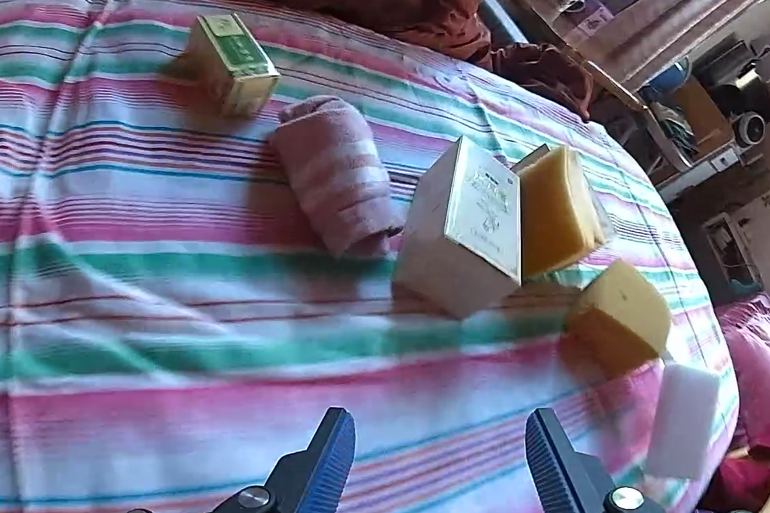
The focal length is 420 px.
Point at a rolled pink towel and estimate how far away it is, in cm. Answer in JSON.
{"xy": [337, 173], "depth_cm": 18.5}
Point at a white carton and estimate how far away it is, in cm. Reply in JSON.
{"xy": [461, 232], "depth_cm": 20.2}
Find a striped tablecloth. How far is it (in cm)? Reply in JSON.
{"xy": [142, 320], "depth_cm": 13.3}
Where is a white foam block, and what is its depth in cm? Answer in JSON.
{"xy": [682, 423], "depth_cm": 28.9}
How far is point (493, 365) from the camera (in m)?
0.245
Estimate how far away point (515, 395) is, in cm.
24.5
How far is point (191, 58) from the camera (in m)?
0.187
